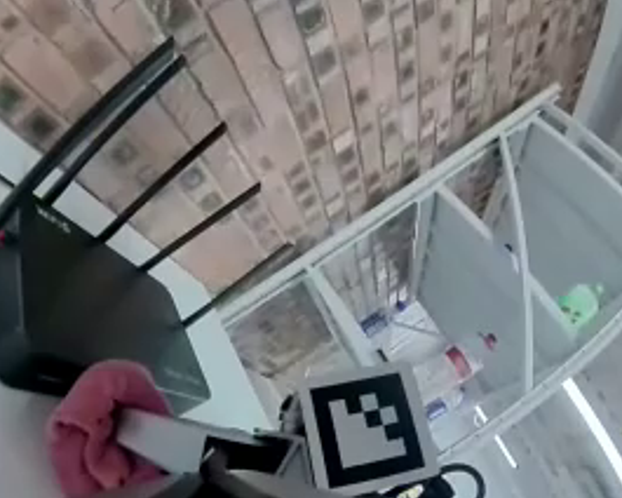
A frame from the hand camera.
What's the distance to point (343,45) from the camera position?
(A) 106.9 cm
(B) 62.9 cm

B

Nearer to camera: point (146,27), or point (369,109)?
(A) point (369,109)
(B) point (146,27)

B

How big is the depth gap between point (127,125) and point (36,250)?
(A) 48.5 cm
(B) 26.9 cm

B

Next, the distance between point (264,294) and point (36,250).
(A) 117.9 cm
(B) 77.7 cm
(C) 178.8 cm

B

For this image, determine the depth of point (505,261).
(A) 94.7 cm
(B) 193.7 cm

A

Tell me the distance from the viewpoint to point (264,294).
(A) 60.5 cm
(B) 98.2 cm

B

